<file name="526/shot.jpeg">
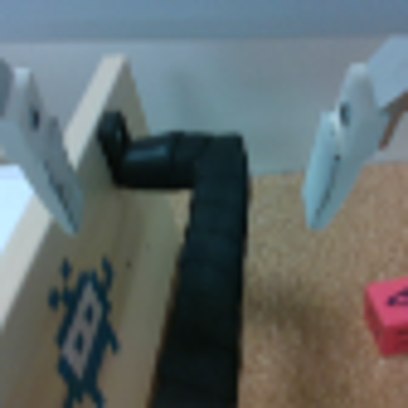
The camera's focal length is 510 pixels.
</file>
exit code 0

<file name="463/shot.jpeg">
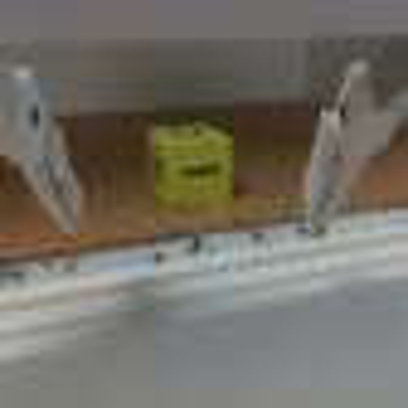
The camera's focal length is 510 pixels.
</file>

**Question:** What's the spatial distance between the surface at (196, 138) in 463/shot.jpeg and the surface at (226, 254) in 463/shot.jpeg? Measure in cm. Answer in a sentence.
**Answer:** The estimated distance from the surface at (226, 254) in 463/shot.jpeg to the surface at (196, 138) in 463/shot.jpeg is 6.0 centimetres.

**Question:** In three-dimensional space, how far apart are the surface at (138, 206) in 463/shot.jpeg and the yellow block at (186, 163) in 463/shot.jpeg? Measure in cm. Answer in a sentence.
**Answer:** Between the surface at (138, 206) in 463/shot.jpeg and the yellow block at (186, 163) in 463/shot.jpeg, the distance is 3.4 centimetres.

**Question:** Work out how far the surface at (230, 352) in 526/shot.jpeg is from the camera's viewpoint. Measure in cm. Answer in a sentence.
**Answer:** In camera coordinates, the surface at (230, 352) in 526/shot.jpeg has a depth of 18.5 centimetres.

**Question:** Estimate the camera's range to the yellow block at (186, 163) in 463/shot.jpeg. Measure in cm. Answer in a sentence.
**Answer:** The yellow block at (186, 163) in 463/shot.jpeg sits 25.4 centimetres from the camera.

